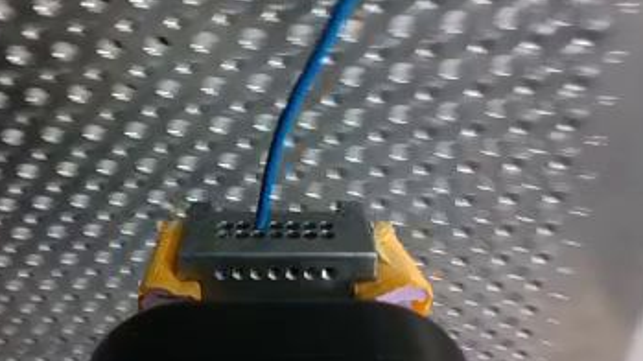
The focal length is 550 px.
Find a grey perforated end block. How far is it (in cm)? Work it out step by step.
Location: (299, 260)
Opposite edges: (179, 251), (374, 251)
Apparent size = 374 - 179 = 195 px
Physical size ~ 4.0 cm
Depth = focal length * physical size / apparent size = 550 * 4.0 / 195 = 11.3 cm
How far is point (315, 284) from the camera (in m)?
0.115
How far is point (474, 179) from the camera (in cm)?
25.8
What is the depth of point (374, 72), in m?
0.230
